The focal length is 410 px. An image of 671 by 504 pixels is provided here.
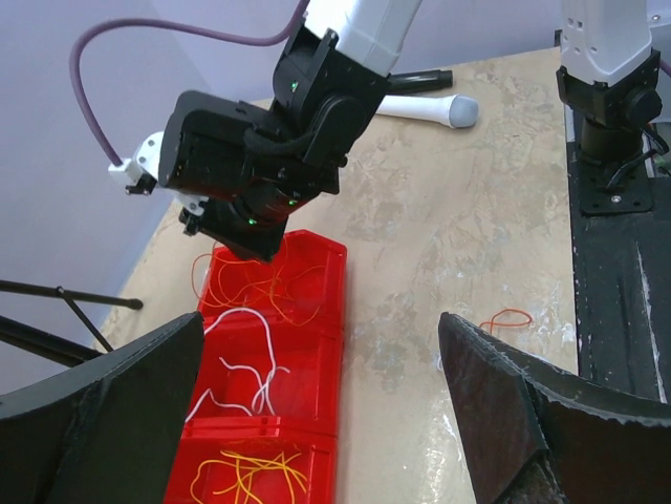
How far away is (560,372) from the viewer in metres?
0.09

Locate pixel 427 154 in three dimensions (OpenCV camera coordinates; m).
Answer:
(0.132, -0.156, 0.636)

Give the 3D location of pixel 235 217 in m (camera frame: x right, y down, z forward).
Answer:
(-0.096, -0.034, 0.367)

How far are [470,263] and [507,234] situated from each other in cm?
6.0

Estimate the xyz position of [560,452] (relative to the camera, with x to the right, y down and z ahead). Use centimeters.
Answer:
(3.7, 3.3, 6.9)

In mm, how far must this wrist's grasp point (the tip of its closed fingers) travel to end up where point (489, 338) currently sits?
60

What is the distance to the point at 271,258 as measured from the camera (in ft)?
1.37

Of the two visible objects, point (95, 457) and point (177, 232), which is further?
point (177, 232)

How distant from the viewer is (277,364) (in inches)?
20.23

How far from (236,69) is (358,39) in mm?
737

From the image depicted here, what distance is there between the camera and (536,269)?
0.47 metres

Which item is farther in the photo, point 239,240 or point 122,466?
point 239,240

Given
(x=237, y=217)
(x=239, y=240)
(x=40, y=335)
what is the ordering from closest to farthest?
(x=237, y=217), (x=239, y=240), (x=40, y=335)

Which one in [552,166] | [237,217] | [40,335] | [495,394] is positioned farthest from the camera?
[552,166]

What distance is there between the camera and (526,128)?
0.59m

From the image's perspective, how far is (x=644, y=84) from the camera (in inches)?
15.86

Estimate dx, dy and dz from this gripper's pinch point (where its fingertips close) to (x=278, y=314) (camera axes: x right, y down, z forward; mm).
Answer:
(-64, 43, 317)

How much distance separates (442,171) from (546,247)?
0.19 meters

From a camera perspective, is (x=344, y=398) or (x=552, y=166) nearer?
(x=344, y=398)

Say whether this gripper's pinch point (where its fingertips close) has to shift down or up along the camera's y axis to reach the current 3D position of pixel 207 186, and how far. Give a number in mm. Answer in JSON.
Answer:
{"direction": "up", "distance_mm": 74}

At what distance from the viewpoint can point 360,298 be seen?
53.4 cm

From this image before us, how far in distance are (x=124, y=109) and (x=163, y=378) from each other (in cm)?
81.0

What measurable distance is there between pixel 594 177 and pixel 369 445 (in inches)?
16.29

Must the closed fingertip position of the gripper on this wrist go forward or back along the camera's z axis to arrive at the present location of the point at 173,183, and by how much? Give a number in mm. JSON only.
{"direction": "forward", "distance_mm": 136}

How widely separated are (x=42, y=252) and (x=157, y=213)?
215 mm

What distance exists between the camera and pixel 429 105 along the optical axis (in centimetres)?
64.7

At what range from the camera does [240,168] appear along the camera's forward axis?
0.30m
